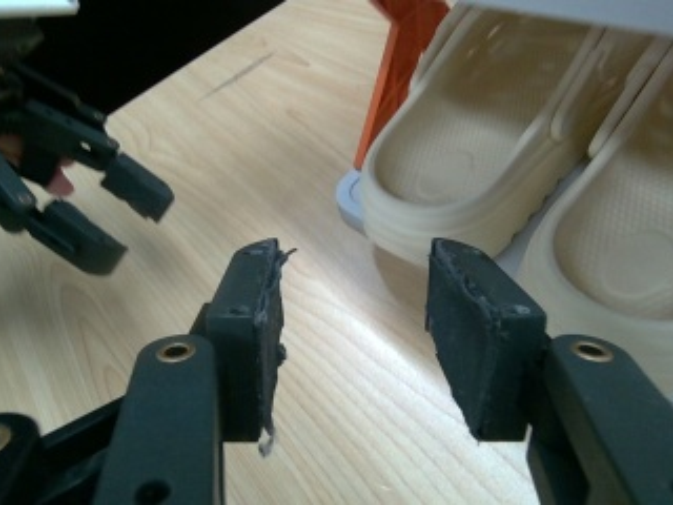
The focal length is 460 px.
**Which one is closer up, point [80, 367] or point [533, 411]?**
Point [533, 411] is closer.

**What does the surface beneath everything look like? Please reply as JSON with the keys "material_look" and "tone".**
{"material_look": "wood grain", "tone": "light"}

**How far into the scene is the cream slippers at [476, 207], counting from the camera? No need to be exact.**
It's 8 inches away.

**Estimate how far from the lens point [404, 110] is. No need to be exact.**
Around 10 inches.

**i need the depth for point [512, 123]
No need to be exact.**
It's roughly 10 inches from the lens.

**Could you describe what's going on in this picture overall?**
Two black gripper jaws reach in from the bottom of the view over a light wood-grain surface, with another black gripper visible at the left. On the right, a pair of cream clog-like shoes sits partly under a pale edge, next to an orange upright piece. The jaws in front are open and hold nothing.

